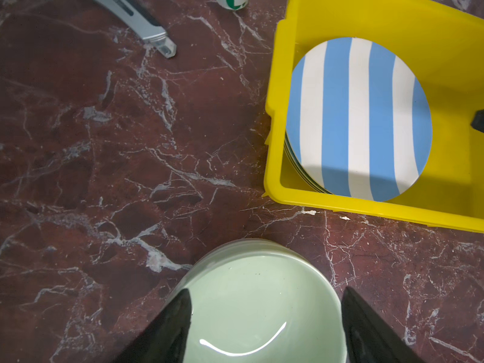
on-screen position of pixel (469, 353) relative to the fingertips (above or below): Below.
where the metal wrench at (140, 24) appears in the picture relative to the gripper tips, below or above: Above.
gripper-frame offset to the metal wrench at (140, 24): Left 157 mm / up 138 mm / forward 257 mm.
